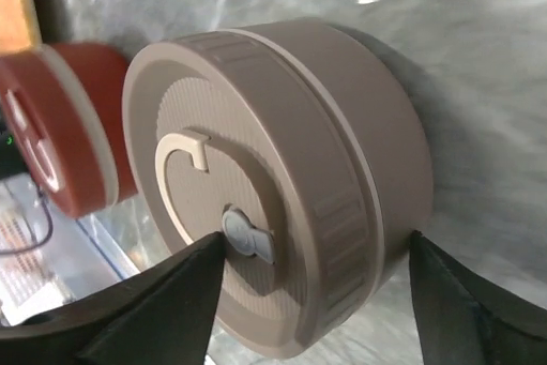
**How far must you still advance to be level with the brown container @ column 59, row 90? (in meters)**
0.123 meters

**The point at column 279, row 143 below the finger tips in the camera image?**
no

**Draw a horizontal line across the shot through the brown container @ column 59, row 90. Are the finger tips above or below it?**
below

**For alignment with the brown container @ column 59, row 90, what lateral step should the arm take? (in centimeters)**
left 15.7 centimeters

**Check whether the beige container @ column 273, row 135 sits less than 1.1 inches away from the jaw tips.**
no

